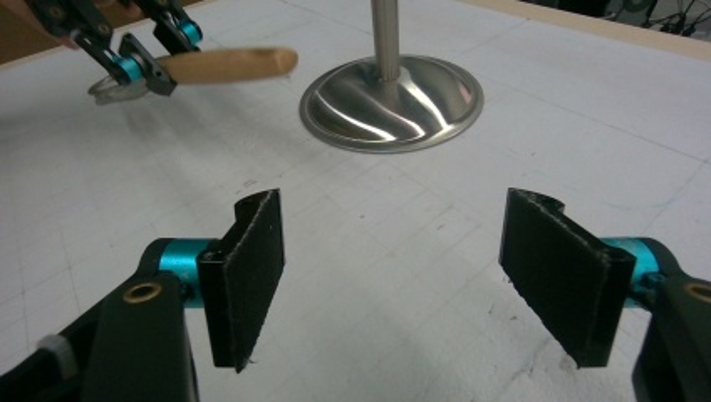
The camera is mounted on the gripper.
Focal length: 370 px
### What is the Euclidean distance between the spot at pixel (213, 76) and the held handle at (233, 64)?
The distance is about 19mm.

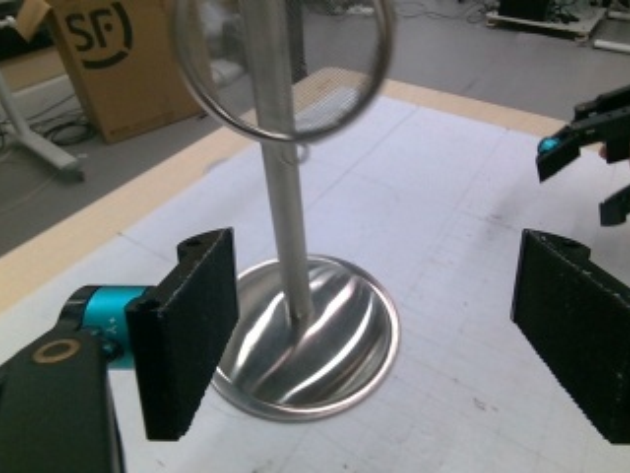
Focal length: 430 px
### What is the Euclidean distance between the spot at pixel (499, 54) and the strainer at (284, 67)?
The distance is about 2738mm.

